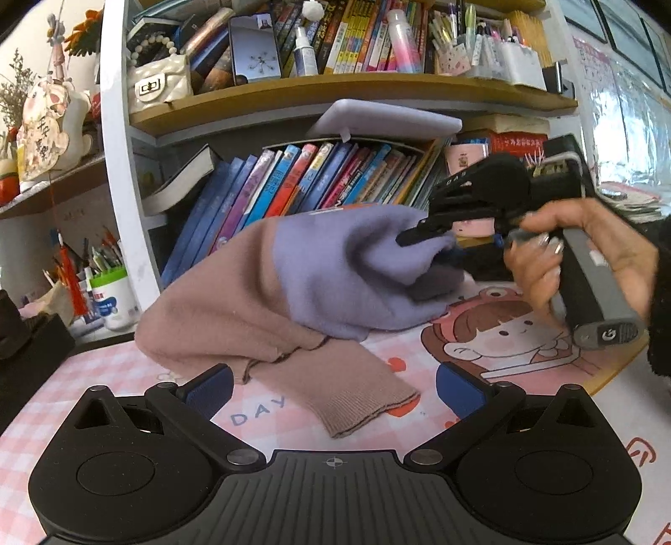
Input: For this photo, is the spot at (423, 259) or the pen cup at (111, 297) closer to the camera?
Output: spot at (423, 259)
Input: For this photo, is the pink checked table mat at (126, 385) or the ribbed pink cuff at (360, 406) closer to the camera?
Output: ribbed pink cuff
Input: For this photo, is the spot at (448, 220) or the spot at (421, 429) closer to the camera?
Output: spot at (421, 429)
